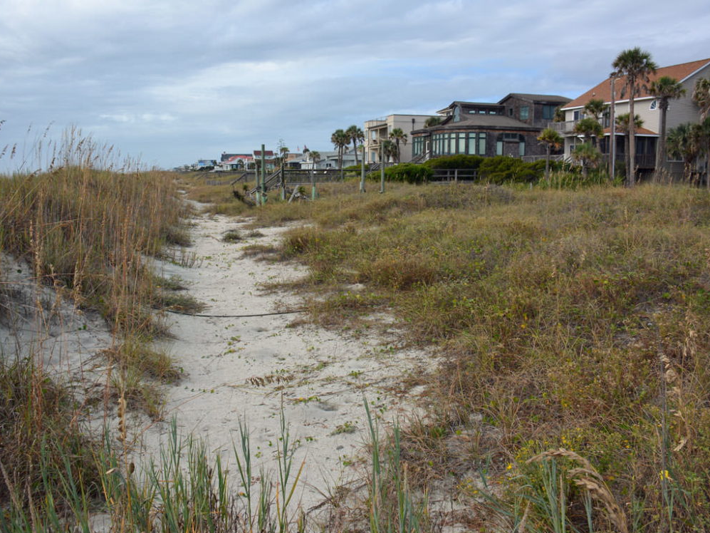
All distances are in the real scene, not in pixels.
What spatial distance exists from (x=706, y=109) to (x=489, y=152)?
704 inches

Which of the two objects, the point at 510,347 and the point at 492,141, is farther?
the point at 492,141

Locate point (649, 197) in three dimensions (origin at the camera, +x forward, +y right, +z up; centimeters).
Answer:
(1023, 558, 132)

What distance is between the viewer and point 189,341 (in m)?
5.24

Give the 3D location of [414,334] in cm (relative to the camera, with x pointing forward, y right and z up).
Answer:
(493, 55, -63)

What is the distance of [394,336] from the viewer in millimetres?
5058

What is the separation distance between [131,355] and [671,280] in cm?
484

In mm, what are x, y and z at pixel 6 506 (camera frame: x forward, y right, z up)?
(2419, -1620, -1115)

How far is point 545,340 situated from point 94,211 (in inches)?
224

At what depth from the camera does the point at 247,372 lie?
14.7 ft

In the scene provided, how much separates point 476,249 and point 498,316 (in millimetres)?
2661

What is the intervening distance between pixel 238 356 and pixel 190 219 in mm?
11904

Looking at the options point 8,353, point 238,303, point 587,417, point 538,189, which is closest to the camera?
point 587,417

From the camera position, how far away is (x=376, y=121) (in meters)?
67.4

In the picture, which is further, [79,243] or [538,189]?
[538,189]

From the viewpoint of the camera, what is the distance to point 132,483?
1.84 m

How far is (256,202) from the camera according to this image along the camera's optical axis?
20295mm

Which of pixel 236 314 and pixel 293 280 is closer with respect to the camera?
pixel 236 314

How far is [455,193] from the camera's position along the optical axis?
14.2 meters

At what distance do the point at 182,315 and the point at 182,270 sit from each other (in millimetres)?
2696

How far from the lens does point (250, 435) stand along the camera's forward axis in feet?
11.2

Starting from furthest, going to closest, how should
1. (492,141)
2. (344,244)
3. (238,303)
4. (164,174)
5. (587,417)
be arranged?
(492,141) > (164,174) > (344,244) > (238,303) > (587,417)

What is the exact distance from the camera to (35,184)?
5.99m
